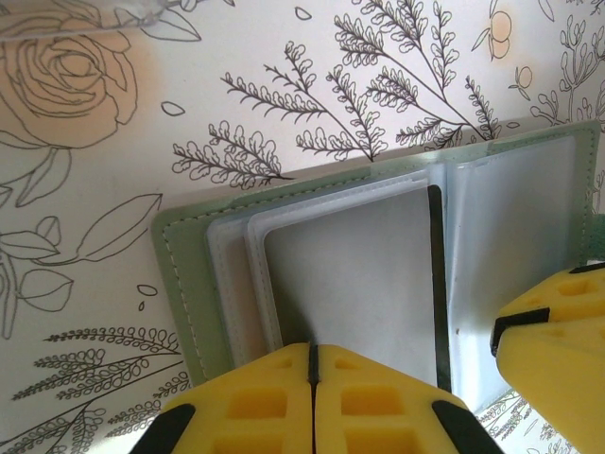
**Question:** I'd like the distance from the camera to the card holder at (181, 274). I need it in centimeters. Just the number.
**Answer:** 8.6

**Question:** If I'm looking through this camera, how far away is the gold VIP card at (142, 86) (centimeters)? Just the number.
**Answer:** Not in frame

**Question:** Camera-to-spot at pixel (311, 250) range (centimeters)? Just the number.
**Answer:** 9.7

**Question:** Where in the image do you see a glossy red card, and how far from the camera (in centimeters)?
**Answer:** Not in view

